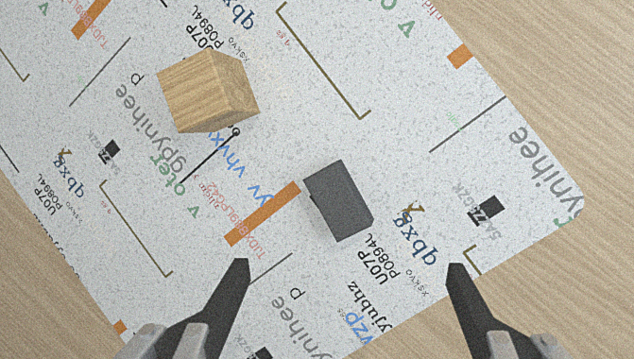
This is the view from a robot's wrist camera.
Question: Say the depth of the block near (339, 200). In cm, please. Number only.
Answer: 21.8

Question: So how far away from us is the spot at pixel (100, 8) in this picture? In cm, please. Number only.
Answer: 27.2

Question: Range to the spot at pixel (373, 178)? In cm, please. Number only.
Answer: 22.7

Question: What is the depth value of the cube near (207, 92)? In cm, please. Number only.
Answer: 20.7

